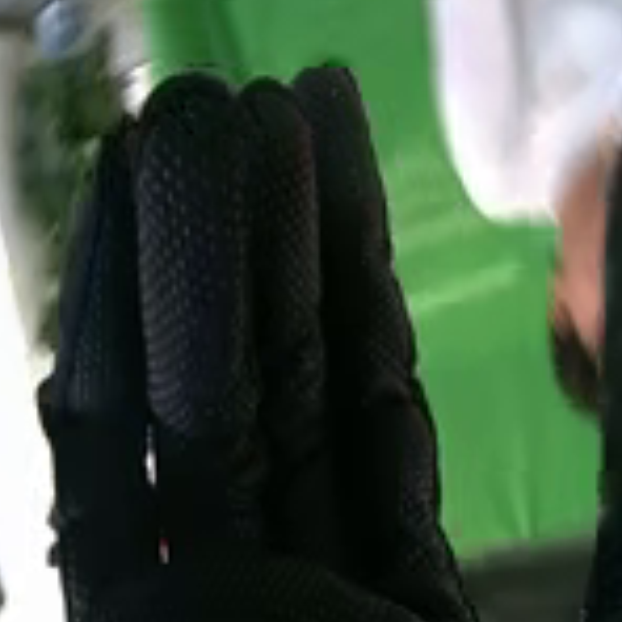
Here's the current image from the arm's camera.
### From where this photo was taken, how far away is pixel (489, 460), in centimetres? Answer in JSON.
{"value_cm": 149}

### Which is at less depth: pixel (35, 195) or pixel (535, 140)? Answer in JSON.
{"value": "pixel (535, 140)"}

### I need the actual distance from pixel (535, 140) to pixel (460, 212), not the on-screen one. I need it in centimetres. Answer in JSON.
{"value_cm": 60}

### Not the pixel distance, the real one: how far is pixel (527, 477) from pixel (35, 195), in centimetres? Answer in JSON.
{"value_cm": 243}

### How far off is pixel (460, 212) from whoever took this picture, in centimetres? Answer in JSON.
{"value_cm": 140}

